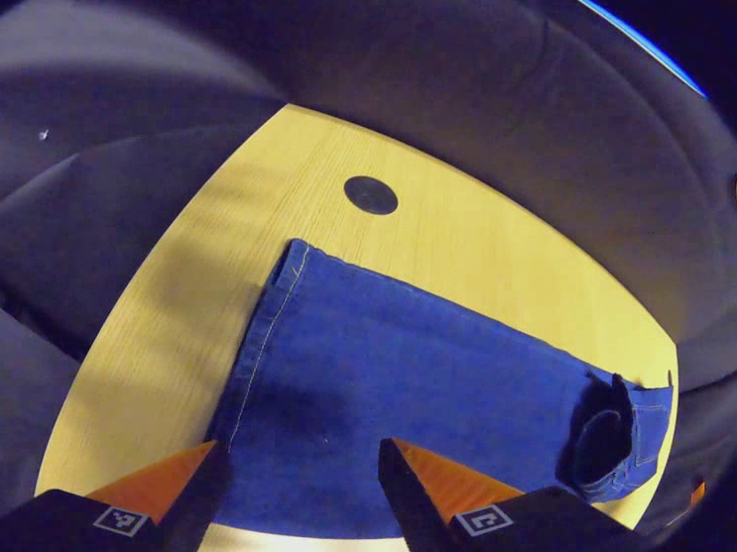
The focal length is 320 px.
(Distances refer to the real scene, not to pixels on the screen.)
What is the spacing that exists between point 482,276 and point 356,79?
271 mm

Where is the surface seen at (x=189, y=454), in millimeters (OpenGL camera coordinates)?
(-77, -92, -105)

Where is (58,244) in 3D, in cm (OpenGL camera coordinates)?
(-39.9, 6.3, -26.5)

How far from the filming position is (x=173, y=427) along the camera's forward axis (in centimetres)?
13.6

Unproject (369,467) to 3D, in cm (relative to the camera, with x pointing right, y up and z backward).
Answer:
(0.7, -13.5, -16.6)

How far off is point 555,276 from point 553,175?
143mm

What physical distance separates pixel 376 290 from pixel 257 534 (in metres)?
0.21

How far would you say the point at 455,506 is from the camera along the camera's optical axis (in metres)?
0.08

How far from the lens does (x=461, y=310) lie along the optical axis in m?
0.26

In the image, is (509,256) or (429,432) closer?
(429,432)

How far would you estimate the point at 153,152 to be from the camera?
31.3 centimetres

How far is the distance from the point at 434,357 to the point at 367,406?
0.224ft

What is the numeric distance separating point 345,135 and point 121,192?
29.6cm

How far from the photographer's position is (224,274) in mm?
202

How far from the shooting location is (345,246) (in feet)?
0.84

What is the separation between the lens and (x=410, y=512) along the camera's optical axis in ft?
0.30

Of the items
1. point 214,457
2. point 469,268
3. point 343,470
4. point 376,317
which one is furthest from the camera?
point 469,268

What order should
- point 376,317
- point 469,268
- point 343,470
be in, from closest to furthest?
point 343,470 → point 376,317 → point 469,268

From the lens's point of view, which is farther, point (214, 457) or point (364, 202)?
point (364, 202)

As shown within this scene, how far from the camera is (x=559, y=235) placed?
42.7 cm

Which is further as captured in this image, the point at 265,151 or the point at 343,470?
the point at 265,151

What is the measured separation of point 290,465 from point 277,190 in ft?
0.80

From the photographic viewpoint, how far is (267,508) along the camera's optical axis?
129mm
